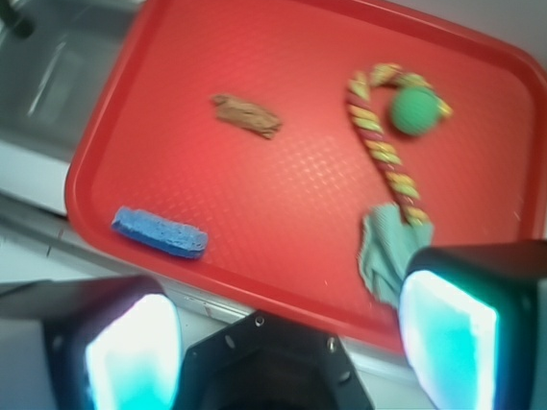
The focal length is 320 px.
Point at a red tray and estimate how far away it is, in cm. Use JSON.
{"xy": [265, 36], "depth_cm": 29.9}
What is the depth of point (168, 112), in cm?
28.3
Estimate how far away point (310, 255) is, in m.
0.266
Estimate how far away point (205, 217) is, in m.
0.269
